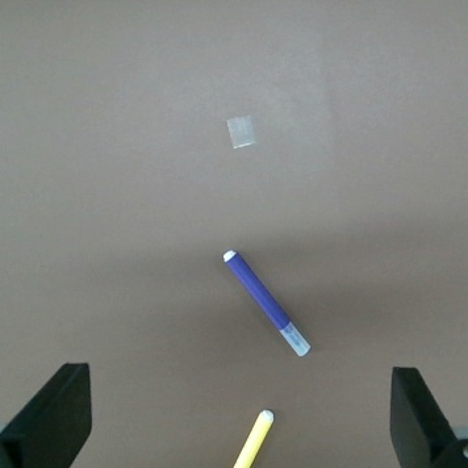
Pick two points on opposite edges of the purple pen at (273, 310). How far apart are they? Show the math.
Actual size ~ 13.6 cm
Opposite edges: (227, 251), (306, 352)
Size in pixels = sqrt((306 - 227)**2 + (352 - 251)**2) = 128 px
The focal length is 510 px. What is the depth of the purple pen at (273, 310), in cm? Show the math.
Depth = focal length * actual size / size in pixels = 510 * 13.6 / 128 = 54.2 cm
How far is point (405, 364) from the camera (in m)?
0.537
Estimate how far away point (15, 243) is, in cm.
53.2
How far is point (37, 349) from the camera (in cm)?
53.9
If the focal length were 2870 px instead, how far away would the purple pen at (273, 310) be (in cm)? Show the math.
Depth = focal length * actual size / size in pixels = 2870 * 13.6 / 128 = 304.9 cm
